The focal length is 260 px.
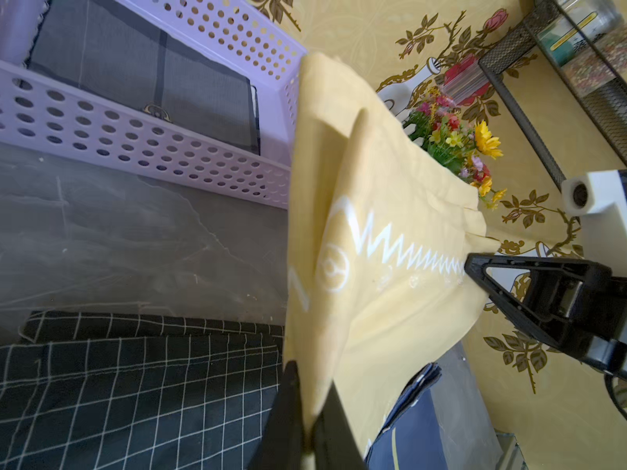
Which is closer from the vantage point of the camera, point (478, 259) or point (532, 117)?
point (478, 259)

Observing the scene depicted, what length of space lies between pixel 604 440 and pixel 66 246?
0.84m

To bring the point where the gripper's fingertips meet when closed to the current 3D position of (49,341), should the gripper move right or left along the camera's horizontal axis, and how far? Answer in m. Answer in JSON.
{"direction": "left", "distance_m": 0.146}

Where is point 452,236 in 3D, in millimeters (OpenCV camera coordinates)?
(114, 1, 222)

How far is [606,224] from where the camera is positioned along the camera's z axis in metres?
0.22

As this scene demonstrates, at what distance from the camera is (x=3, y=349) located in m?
0.13

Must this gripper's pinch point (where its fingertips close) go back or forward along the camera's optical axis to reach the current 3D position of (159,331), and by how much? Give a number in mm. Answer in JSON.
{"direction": "forward", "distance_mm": 95}

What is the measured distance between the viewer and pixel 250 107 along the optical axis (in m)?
0.39

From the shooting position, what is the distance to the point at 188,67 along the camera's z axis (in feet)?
1.07

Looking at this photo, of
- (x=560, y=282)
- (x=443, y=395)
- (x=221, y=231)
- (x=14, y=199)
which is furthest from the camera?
(x=443, y=395)

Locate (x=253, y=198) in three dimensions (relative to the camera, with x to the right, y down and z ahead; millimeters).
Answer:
(-74, -42, 321)

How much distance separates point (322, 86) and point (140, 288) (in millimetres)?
208

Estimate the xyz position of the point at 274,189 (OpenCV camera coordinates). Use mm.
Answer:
(-47, -51, 310)

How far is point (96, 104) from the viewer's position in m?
0.17

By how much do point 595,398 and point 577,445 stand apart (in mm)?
92

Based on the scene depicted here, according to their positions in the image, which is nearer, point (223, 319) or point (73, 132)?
point (73, 132)

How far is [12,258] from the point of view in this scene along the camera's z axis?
0.17 m

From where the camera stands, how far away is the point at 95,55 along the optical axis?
241 mm

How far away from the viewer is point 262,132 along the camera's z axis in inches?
15.32

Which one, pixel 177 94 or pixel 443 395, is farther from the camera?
pixel 443 395

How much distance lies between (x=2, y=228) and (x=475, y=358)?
807 millimetres

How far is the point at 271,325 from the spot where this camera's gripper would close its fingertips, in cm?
18.9

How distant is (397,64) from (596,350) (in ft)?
1.93

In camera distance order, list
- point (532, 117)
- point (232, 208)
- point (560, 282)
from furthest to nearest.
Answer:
point (532, 117), point (232, 208), point (560, 282)

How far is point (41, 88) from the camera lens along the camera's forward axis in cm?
15.2

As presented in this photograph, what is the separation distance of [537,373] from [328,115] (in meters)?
0.73

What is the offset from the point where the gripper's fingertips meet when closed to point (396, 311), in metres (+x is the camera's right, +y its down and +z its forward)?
(0.057, -0.002, 0.075)
